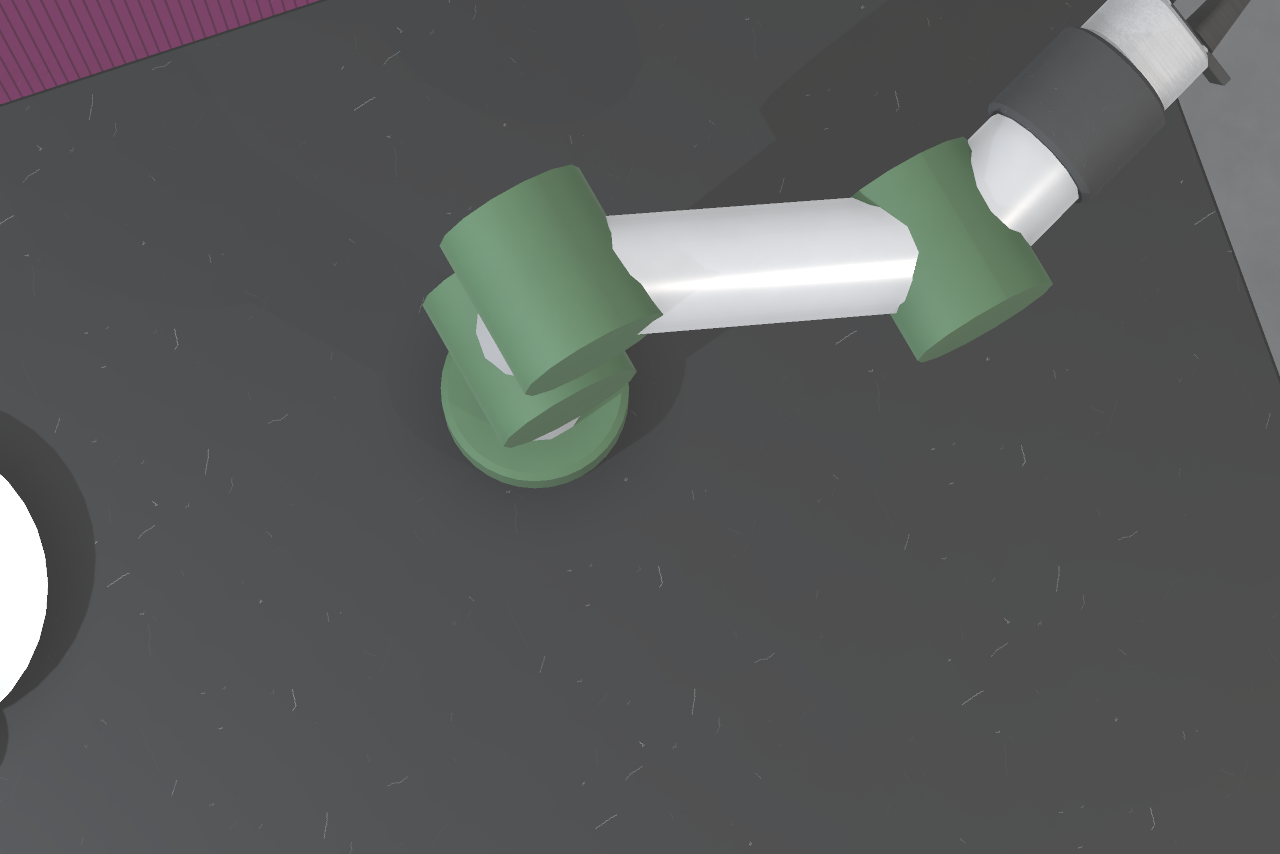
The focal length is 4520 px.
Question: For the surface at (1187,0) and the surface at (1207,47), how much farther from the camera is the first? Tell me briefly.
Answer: Just about 1.14 m.

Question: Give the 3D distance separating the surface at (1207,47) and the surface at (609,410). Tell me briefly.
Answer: Roughly 0.41 m.

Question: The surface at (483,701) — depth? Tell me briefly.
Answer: 2.57 m from the camera.

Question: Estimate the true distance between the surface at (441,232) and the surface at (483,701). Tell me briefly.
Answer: Looks like 0.27 m.

